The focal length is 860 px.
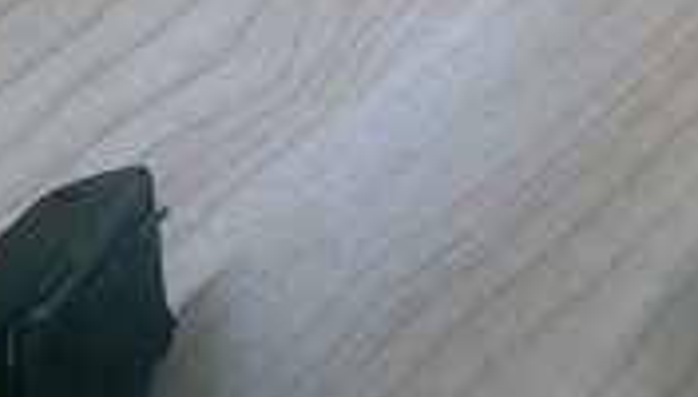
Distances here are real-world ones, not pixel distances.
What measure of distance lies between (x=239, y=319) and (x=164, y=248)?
0.014 m

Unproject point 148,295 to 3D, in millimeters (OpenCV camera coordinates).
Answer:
(-20, 10, 88)

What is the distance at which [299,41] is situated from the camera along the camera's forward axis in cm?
12.6

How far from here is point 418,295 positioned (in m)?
0.107

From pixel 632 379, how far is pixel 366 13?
64 millimetres

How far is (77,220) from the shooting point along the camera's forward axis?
0.263 ft

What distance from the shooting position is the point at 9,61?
12.7cm

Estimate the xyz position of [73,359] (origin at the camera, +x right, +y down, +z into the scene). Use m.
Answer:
(-0.022, 0.013, 0.071)

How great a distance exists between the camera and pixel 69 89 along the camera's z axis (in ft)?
0.408

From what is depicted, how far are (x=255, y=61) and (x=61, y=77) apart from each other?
27 mm

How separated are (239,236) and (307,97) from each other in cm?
2.3

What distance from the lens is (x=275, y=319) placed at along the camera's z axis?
0.107 m

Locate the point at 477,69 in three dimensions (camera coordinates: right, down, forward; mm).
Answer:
(18, -18, 123)

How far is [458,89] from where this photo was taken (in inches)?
4.76

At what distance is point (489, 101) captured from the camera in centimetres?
12.0

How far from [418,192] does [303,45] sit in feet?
0.095

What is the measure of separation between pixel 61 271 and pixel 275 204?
0.045m

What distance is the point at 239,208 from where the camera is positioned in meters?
0.114
